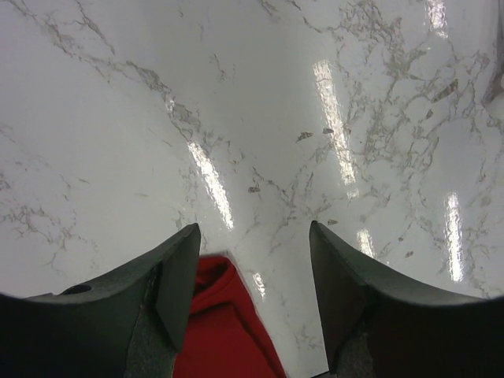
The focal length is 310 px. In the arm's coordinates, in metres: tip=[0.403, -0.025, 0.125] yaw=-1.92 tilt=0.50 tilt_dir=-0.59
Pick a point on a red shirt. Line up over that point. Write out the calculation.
Red shirt: pixel (224, 331)
Where the gripper would land: (236, 158)
Gap right in the picture ≈ -0.019 m
Gap up in the picture ≈ -0.165 m
Picture right, in the arm's axes = (cos(yaw), sin(yaw)) = (cos(-1.92), sin(-1.92)) = (-0.342, -0.940)
Picture up, in the arm's axes = (-sin(yaw), cos(yaw)) = (0.940, -0.342)
Move = gap right × picture right + gap up × picture up = -0.019 × (-0.342, -0.940) + (-0.165) × (0.940, -0.342) = (-0.149, 0.074) m
New position = tip + move = (0.403, -0.025) + (-0.149, 0.074) = (0.254, 0.049) m
Distance to move = √((-0.149)² + 0.074²) = 0.166 m
Already lined up (within 0.02 m)? 0.166 ≥ 0.02, so no
